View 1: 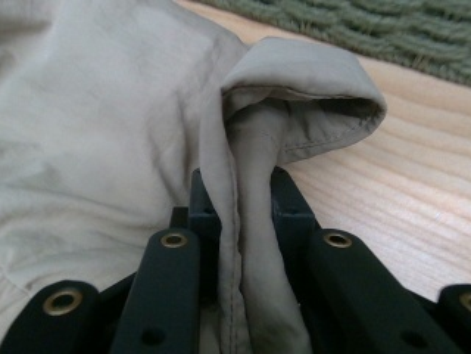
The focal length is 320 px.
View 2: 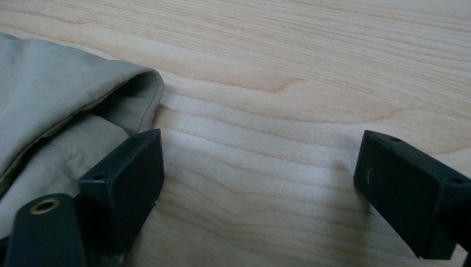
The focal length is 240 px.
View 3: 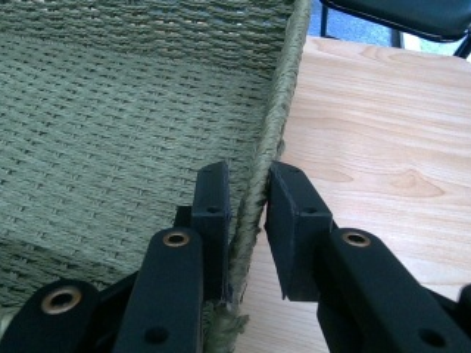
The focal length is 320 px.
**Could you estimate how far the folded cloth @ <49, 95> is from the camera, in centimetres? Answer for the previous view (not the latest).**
8.1 centimeters

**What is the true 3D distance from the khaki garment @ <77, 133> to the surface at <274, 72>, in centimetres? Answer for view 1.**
7.4 centimeters

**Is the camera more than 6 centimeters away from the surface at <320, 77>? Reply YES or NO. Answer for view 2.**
YES

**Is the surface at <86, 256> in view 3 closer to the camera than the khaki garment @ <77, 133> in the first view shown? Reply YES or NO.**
NO

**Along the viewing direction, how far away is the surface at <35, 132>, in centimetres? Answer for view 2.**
7.2 centimeters

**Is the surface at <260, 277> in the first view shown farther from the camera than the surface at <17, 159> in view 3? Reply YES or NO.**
NO

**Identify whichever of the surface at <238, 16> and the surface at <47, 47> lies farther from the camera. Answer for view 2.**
The surface at <238, 16>

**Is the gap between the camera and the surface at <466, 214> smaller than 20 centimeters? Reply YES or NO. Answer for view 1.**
YES

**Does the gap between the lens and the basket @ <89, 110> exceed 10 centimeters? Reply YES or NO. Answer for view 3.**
YES

